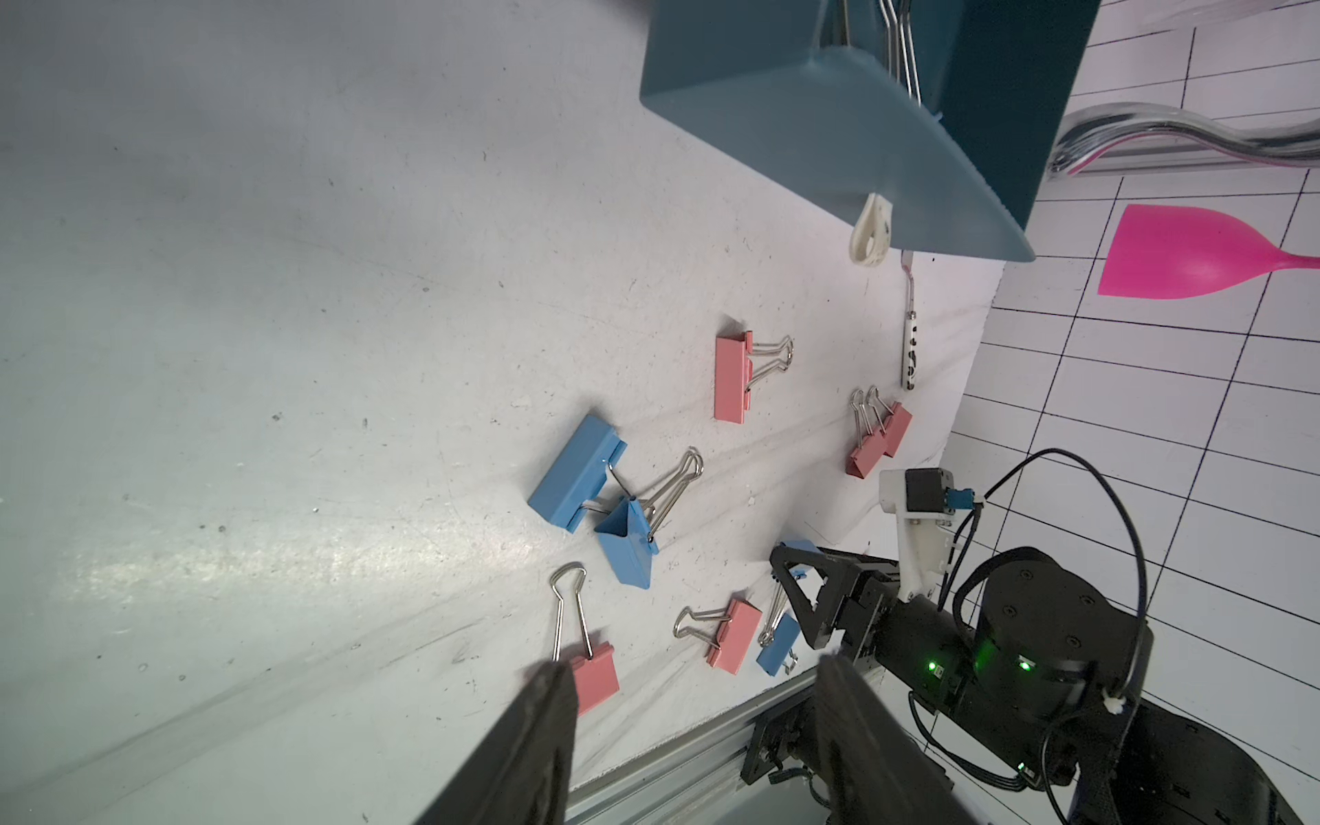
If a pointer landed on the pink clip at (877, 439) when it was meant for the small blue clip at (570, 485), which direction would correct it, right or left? left
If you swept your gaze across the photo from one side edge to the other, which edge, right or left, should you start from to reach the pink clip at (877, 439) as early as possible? right
